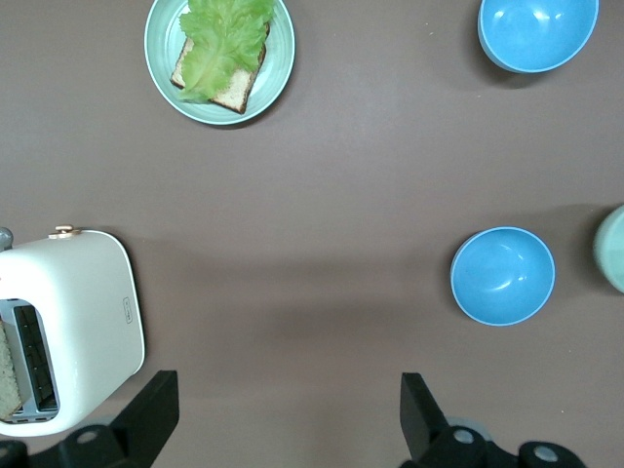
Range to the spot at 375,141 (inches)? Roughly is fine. Roughly 21in
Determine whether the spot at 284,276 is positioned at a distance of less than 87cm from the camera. Yes
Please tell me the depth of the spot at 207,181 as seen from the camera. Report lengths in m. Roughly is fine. Roughly 0.54m
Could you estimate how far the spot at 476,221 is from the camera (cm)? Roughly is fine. Roughly 53cm
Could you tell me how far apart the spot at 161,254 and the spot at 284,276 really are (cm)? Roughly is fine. Roughly 19cm
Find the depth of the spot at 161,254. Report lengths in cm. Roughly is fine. Roughly 57cm
